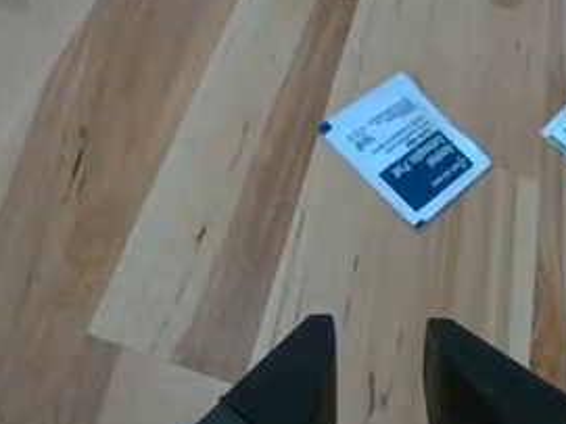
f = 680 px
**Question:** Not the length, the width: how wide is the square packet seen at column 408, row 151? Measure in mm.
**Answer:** approximately 51 mm

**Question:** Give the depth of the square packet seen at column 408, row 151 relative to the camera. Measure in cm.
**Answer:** approximately 24.7 cm

